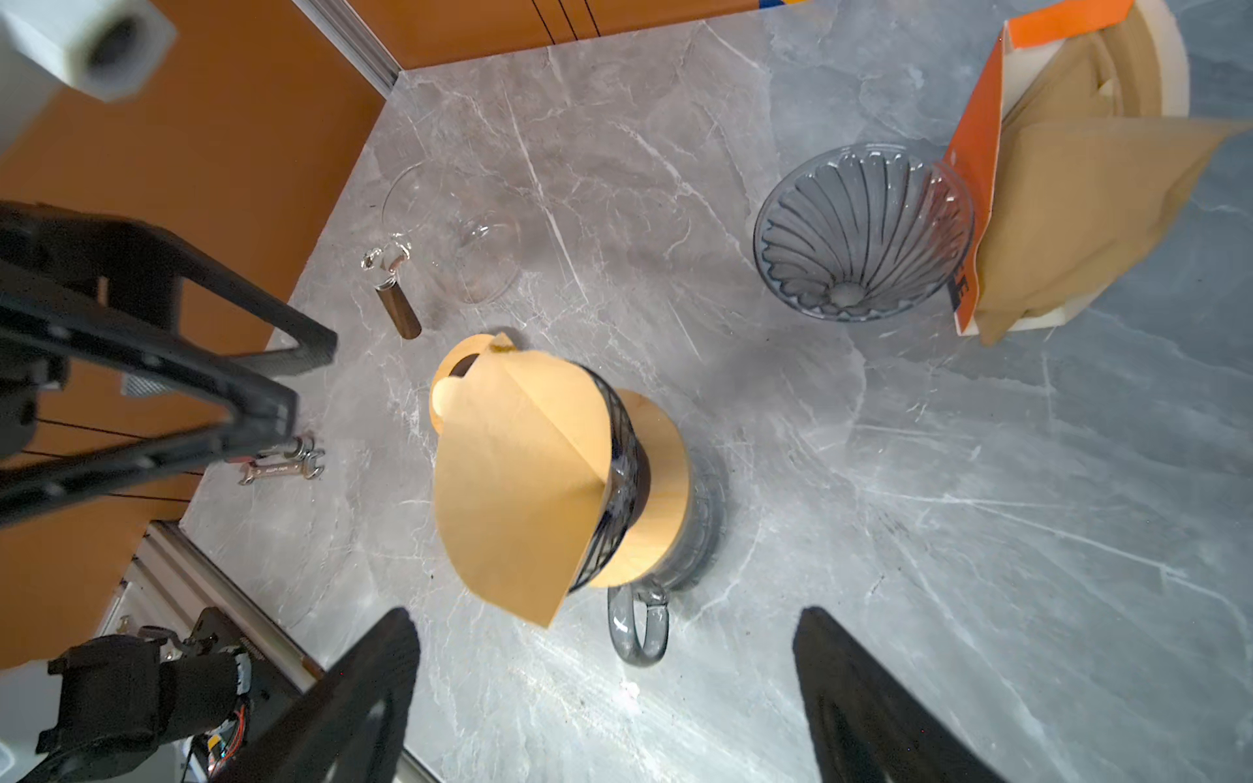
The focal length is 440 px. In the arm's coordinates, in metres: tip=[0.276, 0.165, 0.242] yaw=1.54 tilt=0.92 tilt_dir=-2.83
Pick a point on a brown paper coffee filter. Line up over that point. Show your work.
Brown paper coffee filter: at (524, 442)
Where the gripper would land: (749, 586)
Gap right in the image: about -0.073 m
Gap up in the image: about 0.063 m
Image right, in the arm's axes = (cos(yaw), sin(yaw)) = (cos(1.54), sin(1.54)) = (0.031, 1.000)
Image up, in the arm's axes = (-sin(yaw), cos(yaw)) = (-1.000, 0.031)
Move = gap right * image right + gap up * image up = -0.073 * (0.031, 1.000) + 0.063 * (-1.000, 0.031) = (-0.065, -0.071) m
New position = tip + move = (0.276, 0.165) + (-0.065, -0.071) = (0.211, 0.094) m
Distance to move = sqrt((-0.065)^2 + (-0.071)^2) = 0.096 m
Lined up to begin with (within 0.02 m)? 0.096 >= 0.02, so no
